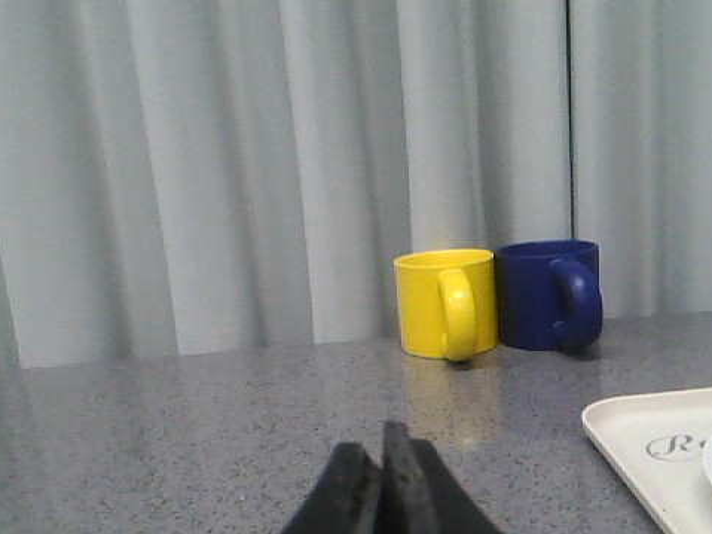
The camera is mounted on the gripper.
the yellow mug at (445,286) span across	0.084 m.
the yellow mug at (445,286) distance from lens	0.590 m.
